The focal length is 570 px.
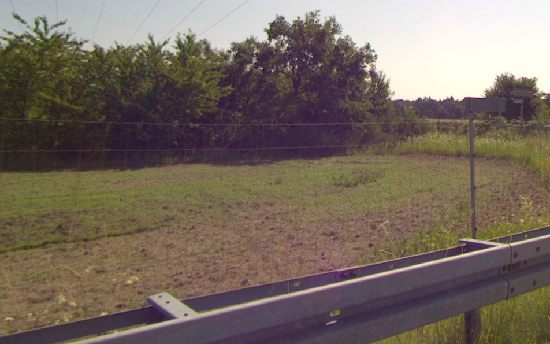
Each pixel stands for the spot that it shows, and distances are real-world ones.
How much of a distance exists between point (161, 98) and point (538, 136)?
19.4m

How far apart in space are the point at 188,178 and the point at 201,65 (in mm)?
7428

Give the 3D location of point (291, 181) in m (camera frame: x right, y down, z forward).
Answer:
(0.55, 0.27, 18.50)

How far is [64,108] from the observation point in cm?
2519

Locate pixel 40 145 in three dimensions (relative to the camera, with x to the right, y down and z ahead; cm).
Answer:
(-1026, -119, 2687)

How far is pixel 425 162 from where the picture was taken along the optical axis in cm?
2419

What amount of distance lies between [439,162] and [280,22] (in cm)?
1233

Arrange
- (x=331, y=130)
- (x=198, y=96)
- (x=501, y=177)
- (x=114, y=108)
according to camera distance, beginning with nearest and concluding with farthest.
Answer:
(x=501, y=177) < (x=114, y=108) < (x=198, y=96) < (x=331, y=130)

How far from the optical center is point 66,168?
23.7 m

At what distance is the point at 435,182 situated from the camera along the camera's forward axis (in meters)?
17.4

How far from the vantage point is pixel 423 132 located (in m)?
33.8

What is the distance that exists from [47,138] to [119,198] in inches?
410

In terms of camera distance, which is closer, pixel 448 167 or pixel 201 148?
pixel 448 167

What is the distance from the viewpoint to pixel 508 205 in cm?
1368

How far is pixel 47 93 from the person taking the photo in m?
24.1

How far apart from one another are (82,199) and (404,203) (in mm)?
8149

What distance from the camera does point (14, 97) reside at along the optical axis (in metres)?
25.3

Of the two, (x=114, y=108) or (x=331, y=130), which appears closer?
(x=114, y=108)

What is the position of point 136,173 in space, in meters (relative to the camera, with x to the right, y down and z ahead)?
(-4.96, -0.01, 21.72)

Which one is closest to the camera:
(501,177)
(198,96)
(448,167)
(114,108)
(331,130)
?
(501,177)

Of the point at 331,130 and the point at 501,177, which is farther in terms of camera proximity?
the point at 331,130

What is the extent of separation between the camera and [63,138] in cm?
2584

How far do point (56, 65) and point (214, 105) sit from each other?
985 cm
